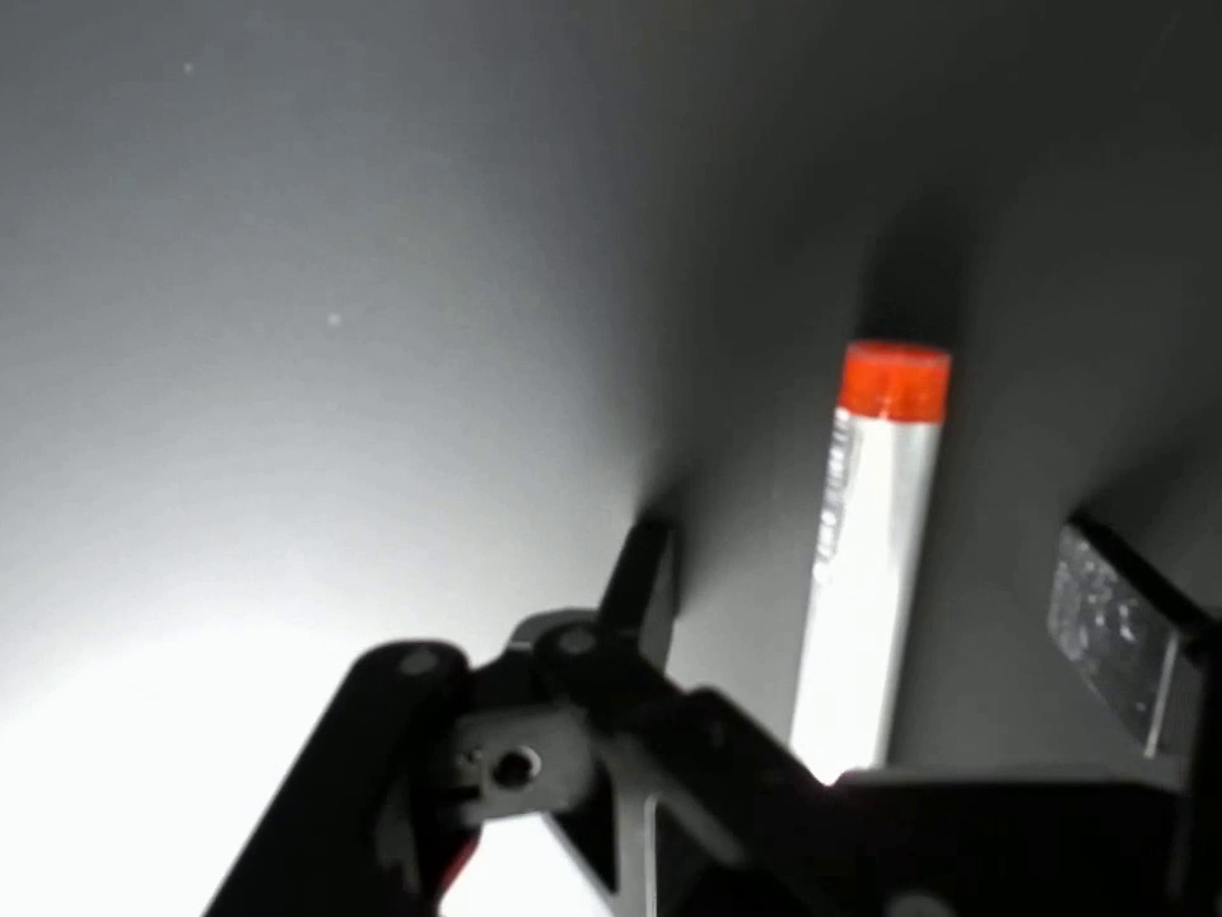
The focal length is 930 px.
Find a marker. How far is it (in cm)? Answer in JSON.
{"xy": [870, 559], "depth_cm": 15.0}
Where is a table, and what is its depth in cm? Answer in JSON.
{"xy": [260, 255], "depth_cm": 14.5}
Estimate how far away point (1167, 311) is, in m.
0.151
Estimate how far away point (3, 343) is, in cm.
14.9
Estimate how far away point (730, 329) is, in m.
0.151
